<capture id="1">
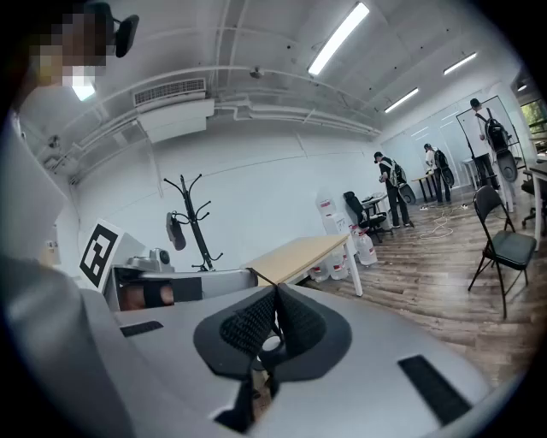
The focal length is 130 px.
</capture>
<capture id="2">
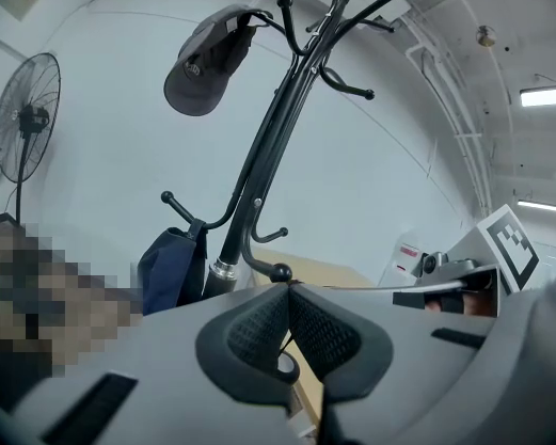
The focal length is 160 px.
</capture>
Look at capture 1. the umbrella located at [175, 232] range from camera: 92 centimeters
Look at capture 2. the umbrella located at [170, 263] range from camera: 23 centimeters
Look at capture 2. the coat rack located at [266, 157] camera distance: 23 centimeters
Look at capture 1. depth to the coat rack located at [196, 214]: 95 centimeters
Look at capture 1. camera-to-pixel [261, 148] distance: 219 centimeters
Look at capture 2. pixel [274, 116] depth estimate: 23 centimeters
